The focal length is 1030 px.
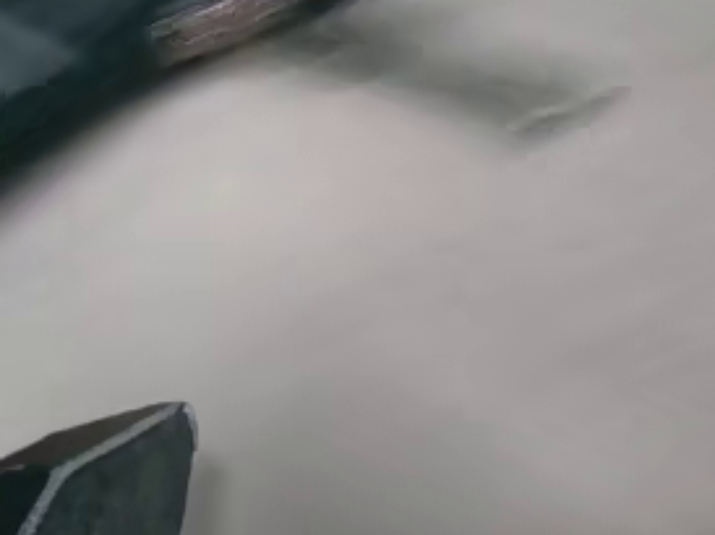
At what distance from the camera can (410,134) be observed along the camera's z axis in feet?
0.488

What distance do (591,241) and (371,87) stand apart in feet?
0.141

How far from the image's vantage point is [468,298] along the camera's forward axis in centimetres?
12.8

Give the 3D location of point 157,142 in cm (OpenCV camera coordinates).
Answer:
(-2.8, -1.7, 15.4)

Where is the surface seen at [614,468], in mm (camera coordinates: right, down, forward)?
(28, 22, 109)

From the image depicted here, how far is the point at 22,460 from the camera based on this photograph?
0.078 meters

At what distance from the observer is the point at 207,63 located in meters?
0.165

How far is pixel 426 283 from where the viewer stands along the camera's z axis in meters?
0.130

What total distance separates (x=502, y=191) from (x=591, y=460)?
43 mm

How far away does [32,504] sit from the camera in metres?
0.069

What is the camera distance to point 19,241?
142mm

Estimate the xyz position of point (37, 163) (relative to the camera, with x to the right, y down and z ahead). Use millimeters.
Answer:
(-44, -14, 154)

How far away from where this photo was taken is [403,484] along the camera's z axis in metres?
0.110

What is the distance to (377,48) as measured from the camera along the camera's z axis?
161mm
